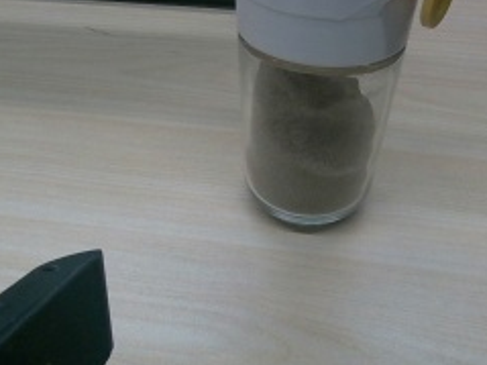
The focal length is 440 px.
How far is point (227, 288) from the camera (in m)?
0.17
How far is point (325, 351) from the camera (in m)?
0.15
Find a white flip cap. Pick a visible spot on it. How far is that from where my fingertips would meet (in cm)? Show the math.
Where the fingertips would meet: pixel (315, 260), depth: about 11.2 cm
White flip cap: pixel (318, 27), depth: about 12.1 cm
Ahead = object depth - fingertip depth = 12.1 - 11.2 = 0.9 cm
Right of the fingertips: about 0.2 cm
Down from the fingertips: about -6.3 cm
Distance = sqrt(ahead^2 + right^2 + down^2) = sqrt(0.9^2 + 0.2^2 + (-6.3)^2) = 6.4 cm
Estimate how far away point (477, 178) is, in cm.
20.9
